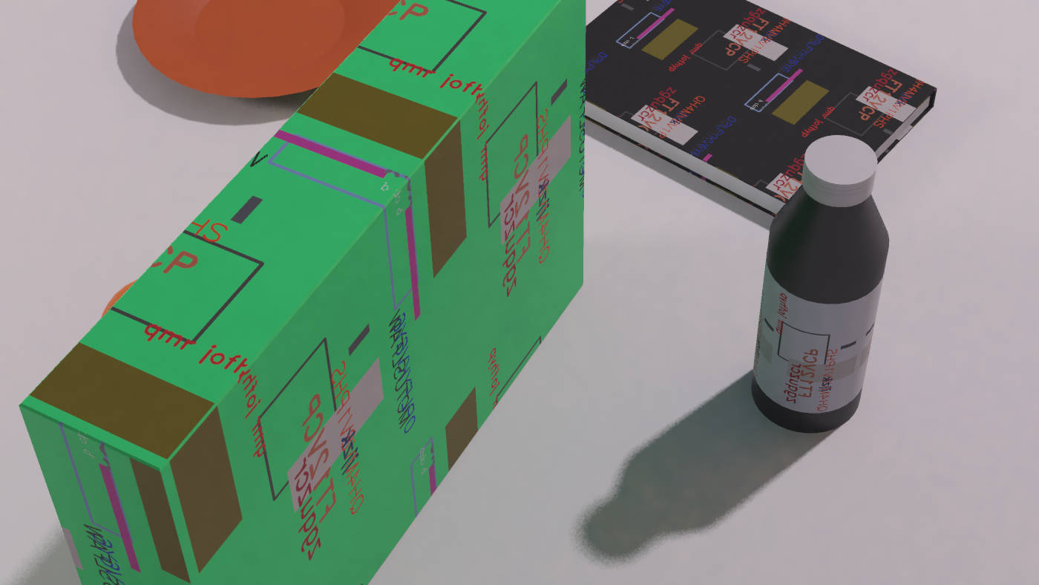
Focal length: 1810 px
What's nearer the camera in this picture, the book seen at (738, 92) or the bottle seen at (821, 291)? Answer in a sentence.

The bottle is nearer the lens.

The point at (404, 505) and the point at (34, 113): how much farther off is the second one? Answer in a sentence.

I'd say 21.0 centimetres.

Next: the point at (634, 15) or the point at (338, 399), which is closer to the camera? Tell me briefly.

The point at (338, 399).

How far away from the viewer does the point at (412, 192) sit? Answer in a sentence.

I'd say 68.8 centimetres.

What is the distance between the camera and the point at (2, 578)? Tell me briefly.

Roughly 79.7 centimetres.

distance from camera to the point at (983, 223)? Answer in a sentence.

That's 93.4 centimetres.

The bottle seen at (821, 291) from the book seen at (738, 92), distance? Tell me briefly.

Estimated: 23.9 centimetres.

